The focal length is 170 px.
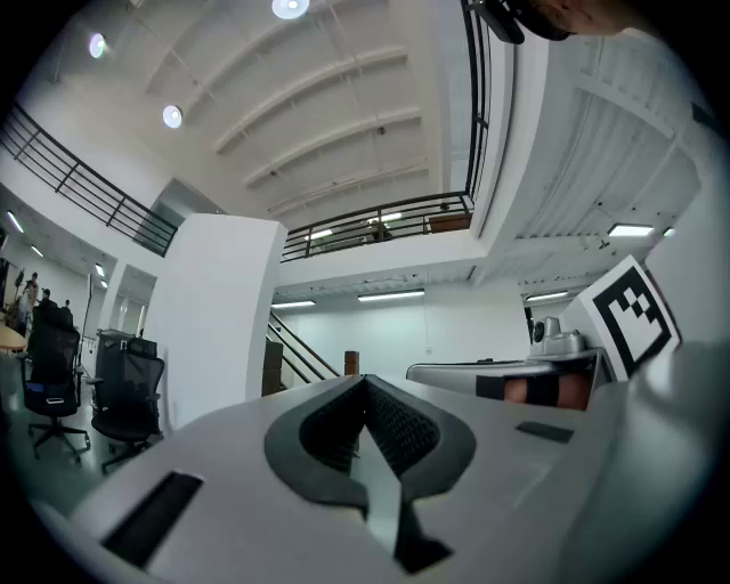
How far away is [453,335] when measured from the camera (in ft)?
9.575

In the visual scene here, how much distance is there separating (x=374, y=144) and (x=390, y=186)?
58.73 inches

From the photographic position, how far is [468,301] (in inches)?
119.52

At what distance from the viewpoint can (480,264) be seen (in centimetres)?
211.3

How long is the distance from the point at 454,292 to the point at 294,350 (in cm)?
309.6

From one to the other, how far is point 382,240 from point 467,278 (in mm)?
1936

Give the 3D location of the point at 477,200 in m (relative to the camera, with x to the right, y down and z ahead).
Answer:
(1.343, -1.051, 1.659)

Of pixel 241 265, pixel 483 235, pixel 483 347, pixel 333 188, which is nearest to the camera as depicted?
pixel 241 265

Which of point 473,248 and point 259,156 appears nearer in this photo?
point 473,248

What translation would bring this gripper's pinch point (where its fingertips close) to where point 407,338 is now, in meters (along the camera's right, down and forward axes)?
(0.867, 0.883, 3.084)

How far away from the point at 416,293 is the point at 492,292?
1.647 meters

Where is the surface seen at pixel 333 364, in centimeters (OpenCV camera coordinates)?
(-61.9, 161.0, 350.4)

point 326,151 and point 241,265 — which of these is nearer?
point 241,265

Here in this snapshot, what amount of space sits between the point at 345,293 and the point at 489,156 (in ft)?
11.439

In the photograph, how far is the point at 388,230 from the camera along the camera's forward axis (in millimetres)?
2746

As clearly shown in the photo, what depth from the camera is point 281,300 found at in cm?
426.9

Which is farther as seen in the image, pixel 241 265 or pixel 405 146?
pixel 405 146

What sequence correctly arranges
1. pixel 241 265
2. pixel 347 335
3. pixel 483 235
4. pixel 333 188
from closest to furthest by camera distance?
pixel 241 265, pixel 483 235, pixel 347 335, pixel 333 188

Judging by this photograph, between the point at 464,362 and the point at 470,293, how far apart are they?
1.316 meters

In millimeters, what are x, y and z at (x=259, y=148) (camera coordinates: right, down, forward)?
(-3120, -4289, 3876)

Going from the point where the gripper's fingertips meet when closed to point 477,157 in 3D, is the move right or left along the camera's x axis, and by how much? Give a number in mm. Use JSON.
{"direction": "right", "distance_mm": 1590}

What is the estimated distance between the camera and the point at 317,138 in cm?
383.5

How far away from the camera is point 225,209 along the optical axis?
429.7 cm

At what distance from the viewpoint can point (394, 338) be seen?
3.281 meters

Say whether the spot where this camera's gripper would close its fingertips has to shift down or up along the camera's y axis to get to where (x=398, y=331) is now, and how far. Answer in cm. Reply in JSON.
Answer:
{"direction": "down", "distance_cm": 76.8}

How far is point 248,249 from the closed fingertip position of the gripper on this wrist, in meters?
1.307

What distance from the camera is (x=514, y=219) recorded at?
124.2 cm
